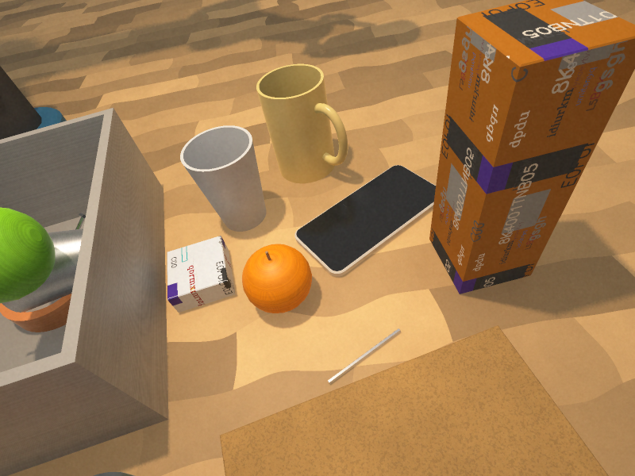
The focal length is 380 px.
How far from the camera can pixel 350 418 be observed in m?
0.240

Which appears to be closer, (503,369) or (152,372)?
(503,369)

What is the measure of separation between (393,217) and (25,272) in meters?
0.321

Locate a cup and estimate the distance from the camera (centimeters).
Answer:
[229,180], 36.1 centimeters

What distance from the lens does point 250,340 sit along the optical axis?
0.339 meters

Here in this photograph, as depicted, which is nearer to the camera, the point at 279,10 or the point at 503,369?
the point at 503,369

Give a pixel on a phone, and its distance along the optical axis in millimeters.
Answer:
(367, 220), 400 millimeters

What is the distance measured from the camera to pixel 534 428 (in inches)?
8.75

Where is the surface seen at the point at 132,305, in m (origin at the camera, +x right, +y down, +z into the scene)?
(-0.150, 0.055, 0.307)

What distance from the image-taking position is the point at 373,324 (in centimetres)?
33.2

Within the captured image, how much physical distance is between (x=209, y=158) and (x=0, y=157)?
0.734 ft

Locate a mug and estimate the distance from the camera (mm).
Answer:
(301,122), 401 mm

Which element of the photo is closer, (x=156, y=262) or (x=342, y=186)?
(x=156, y=262)

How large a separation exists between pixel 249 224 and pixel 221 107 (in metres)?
0.289

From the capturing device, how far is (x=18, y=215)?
285mm

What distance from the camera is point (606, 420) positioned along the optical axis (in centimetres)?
26.0

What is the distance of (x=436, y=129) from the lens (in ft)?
1.625

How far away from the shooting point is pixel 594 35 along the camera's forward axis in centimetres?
18.7

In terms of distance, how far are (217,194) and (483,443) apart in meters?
0.299

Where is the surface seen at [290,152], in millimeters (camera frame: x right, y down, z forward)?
(-31, -98, 432)
